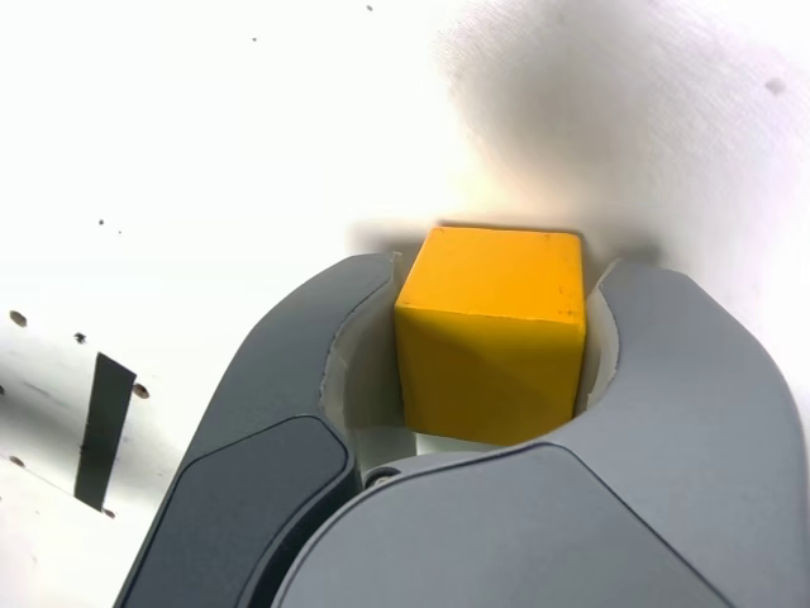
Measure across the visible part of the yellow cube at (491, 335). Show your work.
Real span: about 4.0 cm
Opposite edges: (395, 335), (585, 335)
Apparent span = 585 - 395 = 190 px
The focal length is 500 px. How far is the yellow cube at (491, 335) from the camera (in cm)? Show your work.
Distance = focal length * real span / apparent span = 500 * 4.0 / 190 = 10.5 cm
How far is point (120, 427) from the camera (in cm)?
25.1
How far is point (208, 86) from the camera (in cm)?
14.2
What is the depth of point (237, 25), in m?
0.131
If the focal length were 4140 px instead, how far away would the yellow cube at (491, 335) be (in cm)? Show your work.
Distance = focal length * real span / apparent span = 4140 * 4.0 / 190 = 87.2 cm
